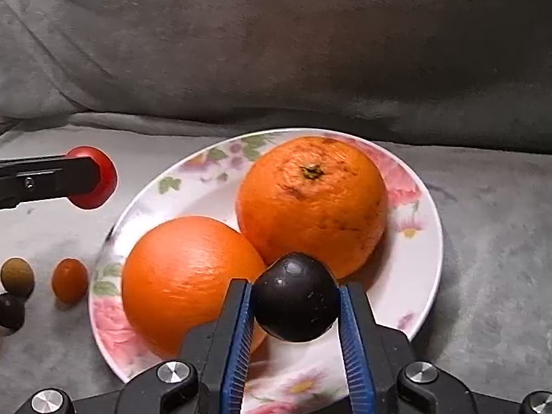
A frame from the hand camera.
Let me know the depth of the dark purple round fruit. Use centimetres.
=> 11
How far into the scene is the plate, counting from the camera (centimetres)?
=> 18
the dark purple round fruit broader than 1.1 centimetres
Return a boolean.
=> true
